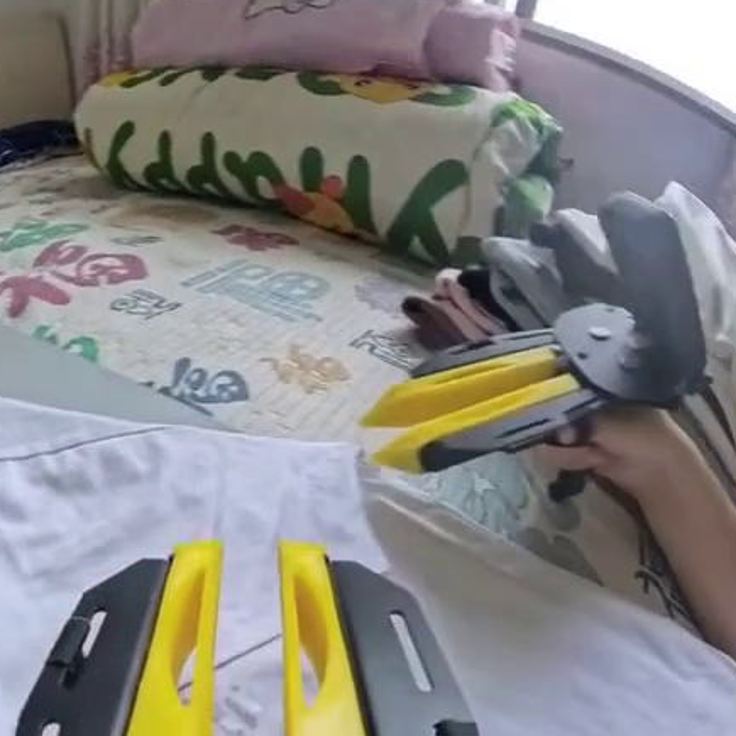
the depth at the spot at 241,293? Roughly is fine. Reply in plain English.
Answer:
Depth: 105 cm.
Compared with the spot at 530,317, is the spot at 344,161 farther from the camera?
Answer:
Yes.
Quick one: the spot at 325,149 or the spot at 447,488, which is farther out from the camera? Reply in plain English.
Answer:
the spot at 325,149
